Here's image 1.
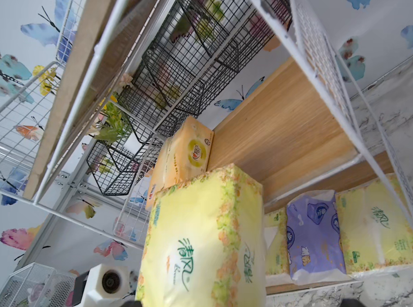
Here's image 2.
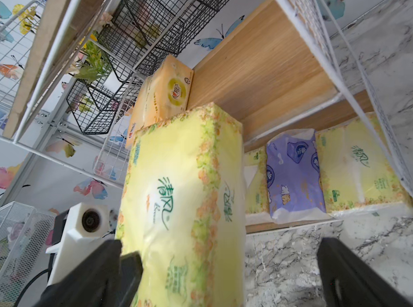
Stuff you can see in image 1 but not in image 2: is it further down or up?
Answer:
up
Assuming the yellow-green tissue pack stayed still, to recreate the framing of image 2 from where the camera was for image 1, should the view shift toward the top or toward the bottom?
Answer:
toward the bottom
